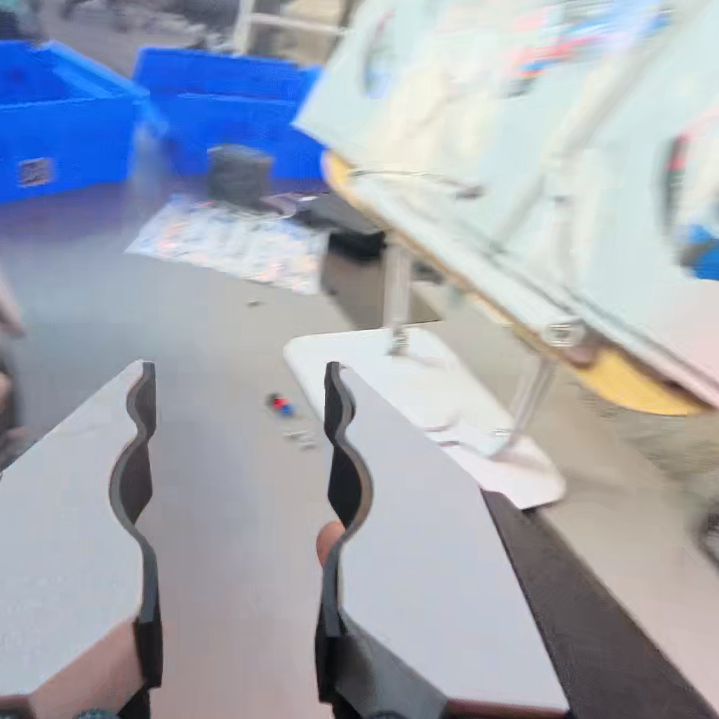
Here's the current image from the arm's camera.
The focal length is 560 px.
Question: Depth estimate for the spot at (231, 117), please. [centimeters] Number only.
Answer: 73.9

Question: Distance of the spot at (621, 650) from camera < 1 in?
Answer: no

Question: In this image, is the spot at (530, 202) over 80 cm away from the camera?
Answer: no

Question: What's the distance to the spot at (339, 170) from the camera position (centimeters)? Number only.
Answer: 46.0

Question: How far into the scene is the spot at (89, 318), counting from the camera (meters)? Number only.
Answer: 0.473

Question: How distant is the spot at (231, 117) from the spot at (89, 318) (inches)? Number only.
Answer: 15.1

